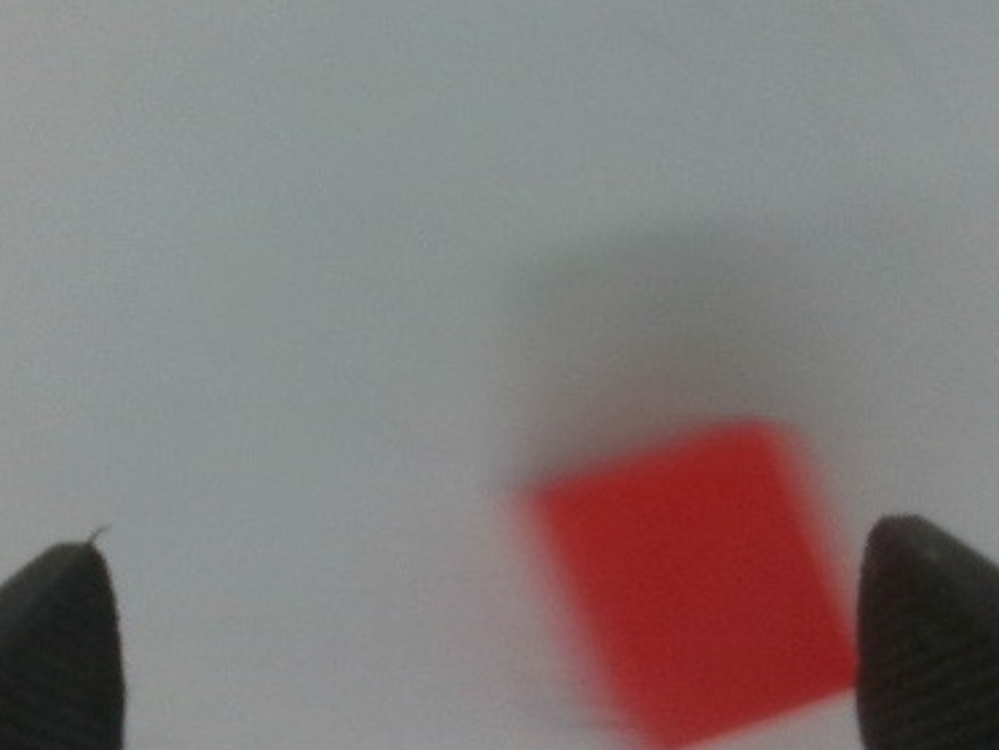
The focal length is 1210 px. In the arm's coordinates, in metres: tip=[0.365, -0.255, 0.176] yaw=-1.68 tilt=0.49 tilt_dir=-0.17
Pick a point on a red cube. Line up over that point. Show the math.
Red cube: pixel (697, 582)
Where the gripper would land: (464, 510)
Error right in the image ~ 0.045 m
Error up in the image ~ -0.014 m
Image right, in the arm's axes = (cos(yaw), sin(yaw)) = (cos(-1.68), sin(-1.68)) = (-0.109, -0.994)
Image up, in the arm's axes = (-sin(yaw), cos(yaw)) = (0.994, -0.109)
Move = error right * image right + error up * image up = 0.045 * (-0.109, -0.994) + (-0.014) * (0.994, -0.109) = (-0.019, -0.043) m
New position = tip + move = (0.365, -0.255) + (-0.019, -0.043) = (0.346, -0.298) m
Distance to move = sqrt((-0.019)**2 + (-0.043)**2) = 0.047 m
Lined up before the move (within 0.02 m)? 0.047 >= 0.02, so no
